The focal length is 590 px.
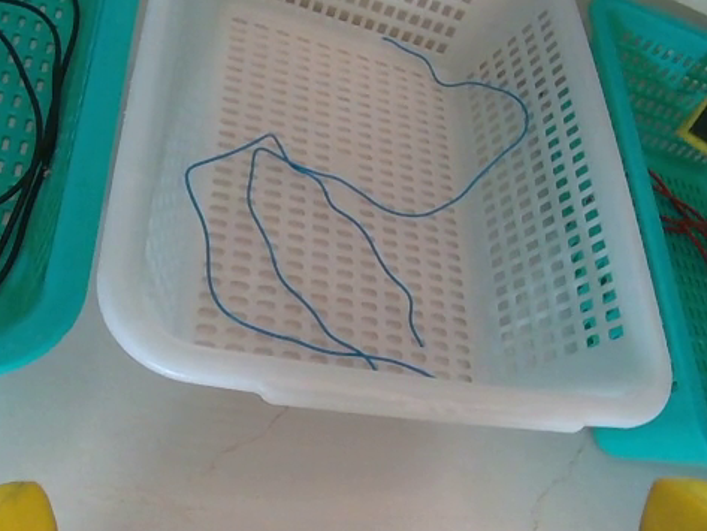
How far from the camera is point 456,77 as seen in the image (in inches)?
18.90

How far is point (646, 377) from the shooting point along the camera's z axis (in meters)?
0.28

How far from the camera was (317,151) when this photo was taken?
0.40 meters

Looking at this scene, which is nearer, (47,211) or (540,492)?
(47,211)

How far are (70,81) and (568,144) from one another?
0.30 m

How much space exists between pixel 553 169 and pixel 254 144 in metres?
0.19

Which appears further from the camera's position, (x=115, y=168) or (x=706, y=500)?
(x=115, y=168)

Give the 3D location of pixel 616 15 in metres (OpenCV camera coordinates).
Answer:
(0.193, -0.183, 0.443)

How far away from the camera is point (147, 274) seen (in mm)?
219

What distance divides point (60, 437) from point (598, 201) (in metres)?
0.31

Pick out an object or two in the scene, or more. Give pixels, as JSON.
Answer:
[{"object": "black cable", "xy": [41, 106]}, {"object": "blue cable", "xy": [413, 214]}]

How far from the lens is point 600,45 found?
0.40 metres

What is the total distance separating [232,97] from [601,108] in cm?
23.2

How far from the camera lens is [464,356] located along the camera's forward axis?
36.4 centimetres

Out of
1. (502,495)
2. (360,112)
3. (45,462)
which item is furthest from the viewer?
(360,112)

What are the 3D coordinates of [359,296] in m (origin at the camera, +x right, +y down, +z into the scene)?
(0.003, 0.019, 0.355)

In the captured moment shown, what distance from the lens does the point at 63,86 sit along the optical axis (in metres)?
0.34

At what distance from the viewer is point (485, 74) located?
1.497 feet
